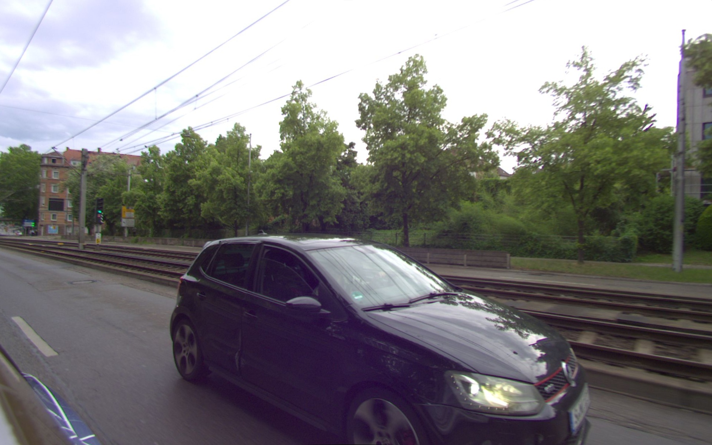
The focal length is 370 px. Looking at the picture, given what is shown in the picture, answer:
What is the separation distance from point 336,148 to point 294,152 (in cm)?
309

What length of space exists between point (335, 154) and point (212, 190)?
13.7 meters

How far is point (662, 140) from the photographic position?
14611 mm

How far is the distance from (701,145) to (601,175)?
144 inches

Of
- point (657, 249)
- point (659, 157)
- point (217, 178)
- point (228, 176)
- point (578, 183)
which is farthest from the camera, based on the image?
point (217, 178)

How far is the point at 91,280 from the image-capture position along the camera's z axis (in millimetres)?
11052

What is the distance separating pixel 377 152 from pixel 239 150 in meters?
19.3

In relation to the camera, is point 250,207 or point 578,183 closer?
point 578,183

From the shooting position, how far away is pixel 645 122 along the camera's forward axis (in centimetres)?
1583

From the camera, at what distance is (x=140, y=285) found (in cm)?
1002

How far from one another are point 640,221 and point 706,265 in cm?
574

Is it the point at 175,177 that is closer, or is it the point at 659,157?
the point at 659,157

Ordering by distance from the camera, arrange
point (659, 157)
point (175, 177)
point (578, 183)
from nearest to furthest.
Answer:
point (659, 157), point (578, 183), point (175, 177)

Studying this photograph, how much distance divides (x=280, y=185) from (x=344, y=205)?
7.58 m

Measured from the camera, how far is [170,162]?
1623 inches

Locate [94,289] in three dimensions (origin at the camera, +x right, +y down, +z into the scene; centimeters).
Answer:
(-653, 168, 941)

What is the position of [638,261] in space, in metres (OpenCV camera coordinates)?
(14.56, 2.00, 18.75)

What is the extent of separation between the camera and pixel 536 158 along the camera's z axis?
18659 millimetres

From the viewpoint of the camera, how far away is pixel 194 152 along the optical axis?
144 ft

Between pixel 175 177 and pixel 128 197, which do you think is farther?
pixel 128 197

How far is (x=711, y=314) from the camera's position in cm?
611

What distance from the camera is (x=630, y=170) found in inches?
552

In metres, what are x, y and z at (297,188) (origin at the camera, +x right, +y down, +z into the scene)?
(-4.02, -2.36, 27.86)
